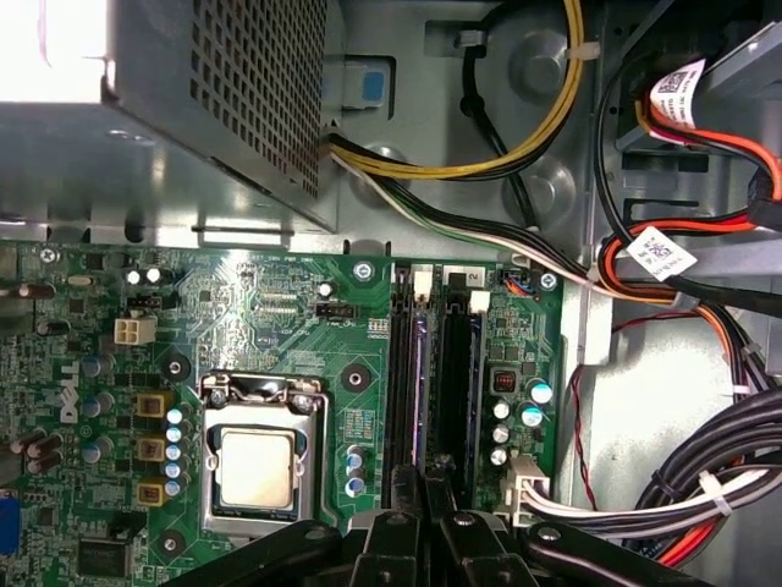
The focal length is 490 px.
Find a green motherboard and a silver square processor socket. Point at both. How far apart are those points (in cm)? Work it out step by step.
Green motherboard: at (124, 341), depth ≈ 19.2 cm
Silver square processor socket: at (257, 457), depth ≈ 19.3 cm
Offset in the image plane ≈ 7.0 cm
Depth offset = 19.3 - 19.2 = 0.1 cm
Distance = √(offset in the image plane² + depth offset²) = √(7.0² + 0.1²) = 7.0 cm
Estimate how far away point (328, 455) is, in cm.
19.5
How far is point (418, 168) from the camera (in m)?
0.17
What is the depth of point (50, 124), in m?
0.06
